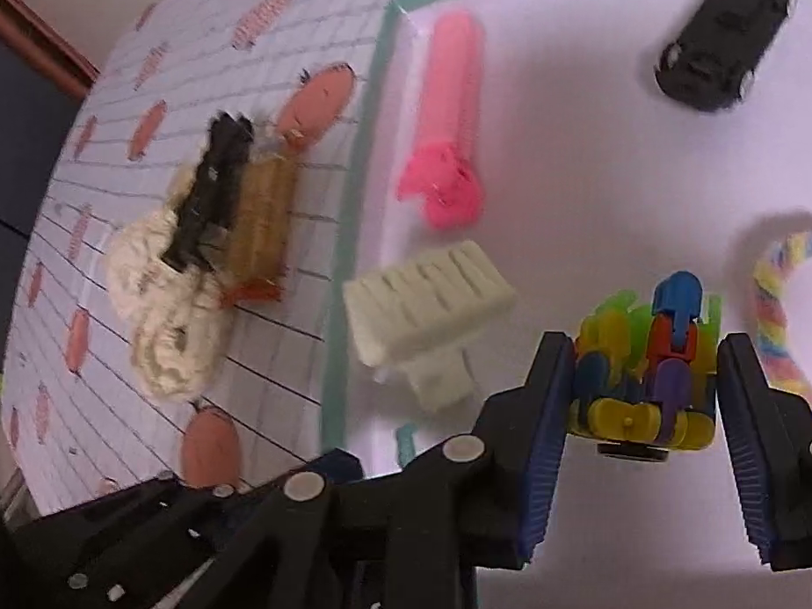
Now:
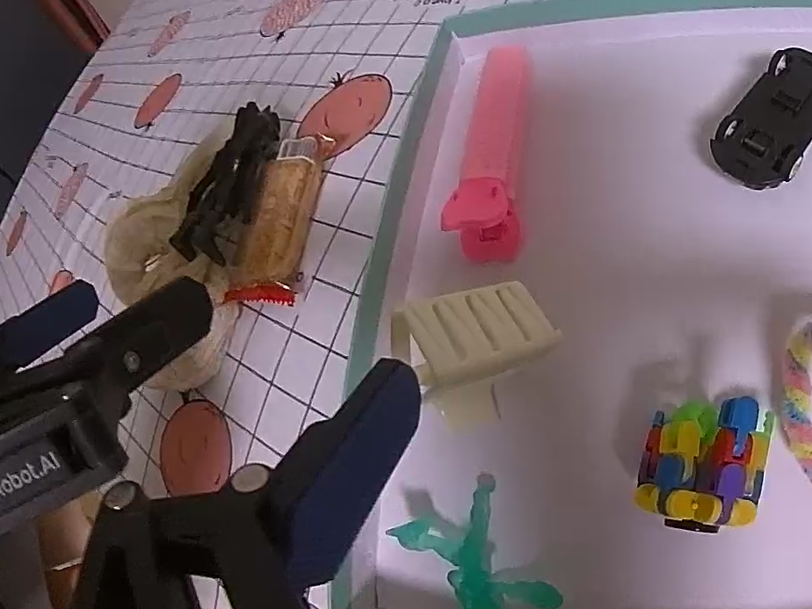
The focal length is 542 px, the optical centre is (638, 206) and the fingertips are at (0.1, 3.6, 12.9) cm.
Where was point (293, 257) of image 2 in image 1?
[275, 253]
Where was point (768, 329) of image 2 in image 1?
[736, 259]
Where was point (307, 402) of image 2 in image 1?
[301, 393]
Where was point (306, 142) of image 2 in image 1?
[276, 141]
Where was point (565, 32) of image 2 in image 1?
out of view
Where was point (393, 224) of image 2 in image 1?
[356, 206]
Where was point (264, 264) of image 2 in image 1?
[247, 264]
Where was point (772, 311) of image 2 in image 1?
[740, 239]
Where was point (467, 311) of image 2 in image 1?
[419, 279]
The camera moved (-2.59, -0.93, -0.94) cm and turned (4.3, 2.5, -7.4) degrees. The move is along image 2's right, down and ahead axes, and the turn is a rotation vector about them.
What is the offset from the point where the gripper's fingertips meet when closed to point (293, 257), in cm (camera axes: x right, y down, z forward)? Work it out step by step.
Match in image 1: (275, 253)
Lens distortion: too large to triangulate
Estimated depth ≈ 23.1 cm
Right of the camera ≈ -17.3 cm
Down from the camera ≈ 2.6 cm
From the fingertips = (right, down, depth) - fingertips = (-17.3, 2.6, 23.1) - (0.1, 3.6, 12.9) = (-17.4, -1.0, 10.2) cm
Between the fingers? no
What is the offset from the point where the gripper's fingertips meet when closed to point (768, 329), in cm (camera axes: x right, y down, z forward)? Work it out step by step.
Match in image 1: (736, 259)
Lens distortion: small
Without the rotation = (736, 259) rotated by (-4.3, -2.5, 7.4) degrees = (702, 311)
Disparity in x = 702 - 768 = -66 px
Pixels from centre = 702 - 638 = 64 px
Depth = (focal length · move right - pixels from centre · move ahead) / disparity = (542 · (-2.59) - 64 · (-0.94)) / (-66) = (-1403.78 - (-60.16)) / (-66) = -1343.62 / (-66) = 20.4 cm
Right of the camera ≈ 5.1 cm
Down from the camera ≈ 4.8 cm
From the fingertips = (right, down, depth) - fingertips = (5.1, 4.8, 20.4) - (0.1, 3.6, 12.9) = (5.0, 1.2, 7.5) cm
Between the fingers? no
